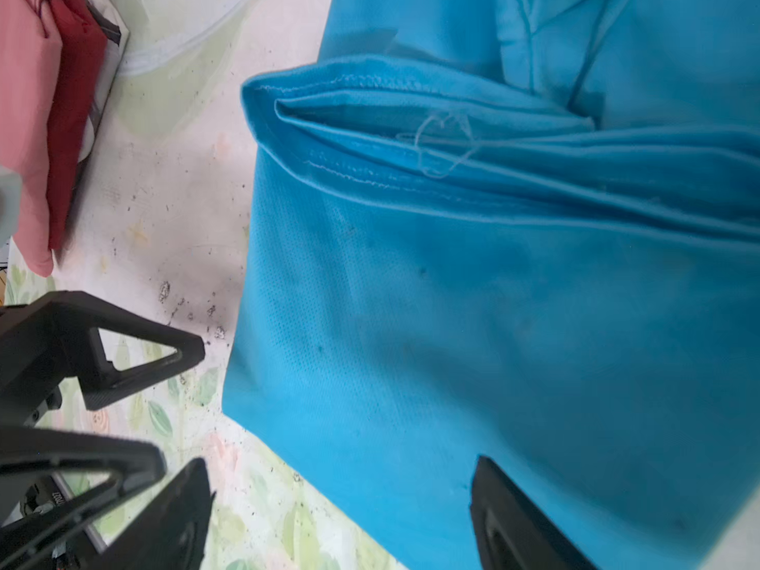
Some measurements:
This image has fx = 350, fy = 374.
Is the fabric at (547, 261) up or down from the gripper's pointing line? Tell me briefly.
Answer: Shift up.
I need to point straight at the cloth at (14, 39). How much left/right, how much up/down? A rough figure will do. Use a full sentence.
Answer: To face the cloth at (14, 39) head-on, the hand should translate 264 millimetres left and 123 millimetres up.
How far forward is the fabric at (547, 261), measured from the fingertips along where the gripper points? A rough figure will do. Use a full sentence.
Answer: To be level with the fabric at (547, 261), the gripper must still advance 39 millimetres.
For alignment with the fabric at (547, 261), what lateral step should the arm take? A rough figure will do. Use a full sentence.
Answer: In the left-right direction, the fabric at (547, 261) is displaced from the claw by 68 millimetres right.
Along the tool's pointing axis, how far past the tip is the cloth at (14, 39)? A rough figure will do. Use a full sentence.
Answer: To be level with the cloth at (14, 39), the gripper must still advance 279 millimetres.
